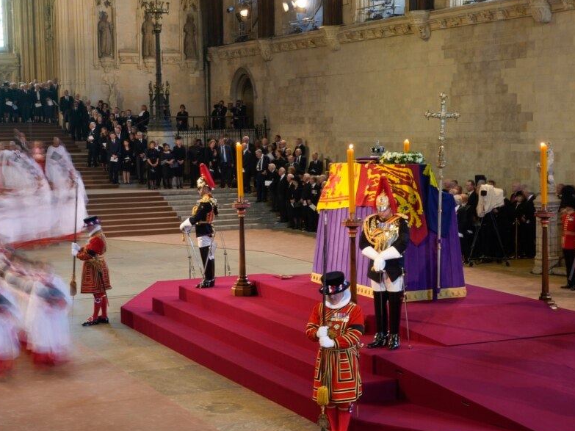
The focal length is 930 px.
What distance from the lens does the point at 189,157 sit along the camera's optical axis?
83.3 feet

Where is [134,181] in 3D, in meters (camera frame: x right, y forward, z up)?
(-4.20, 25.58, 0.93)

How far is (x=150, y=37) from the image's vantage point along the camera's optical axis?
2982 centimetres

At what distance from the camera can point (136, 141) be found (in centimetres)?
2493

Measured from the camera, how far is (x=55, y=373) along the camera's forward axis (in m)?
9.53

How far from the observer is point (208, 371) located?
379 inches

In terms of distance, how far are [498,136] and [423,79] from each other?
9.51ft

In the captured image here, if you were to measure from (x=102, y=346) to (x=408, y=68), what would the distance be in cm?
1327

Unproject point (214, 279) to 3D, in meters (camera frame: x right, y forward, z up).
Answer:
(-0.96, 12.11, -0.83)

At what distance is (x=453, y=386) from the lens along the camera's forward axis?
24.5ft

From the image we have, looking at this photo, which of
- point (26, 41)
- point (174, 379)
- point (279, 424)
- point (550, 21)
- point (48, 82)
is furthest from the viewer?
point (26, 41)

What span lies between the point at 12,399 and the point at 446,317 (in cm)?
423

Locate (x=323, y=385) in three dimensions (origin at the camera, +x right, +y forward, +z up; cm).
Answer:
(27, 706, -129)

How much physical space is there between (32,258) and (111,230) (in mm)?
3888

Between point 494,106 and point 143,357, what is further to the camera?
point 494,106

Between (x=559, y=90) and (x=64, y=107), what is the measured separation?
50.7 feet

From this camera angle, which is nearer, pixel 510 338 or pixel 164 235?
pixel 510 338

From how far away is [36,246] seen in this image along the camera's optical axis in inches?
750

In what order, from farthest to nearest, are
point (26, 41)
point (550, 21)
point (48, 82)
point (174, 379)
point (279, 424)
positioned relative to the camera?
point (26, 41) > point (48, 82) > point (550, 21) > point (174, 379) > point (279, 424)

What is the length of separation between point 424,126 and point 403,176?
39.0 ft

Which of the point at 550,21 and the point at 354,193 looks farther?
the point at 550,21

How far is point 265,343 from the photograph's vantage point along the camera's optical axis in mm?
9276

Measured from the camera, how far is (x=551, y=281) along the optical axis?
1441 centimetres
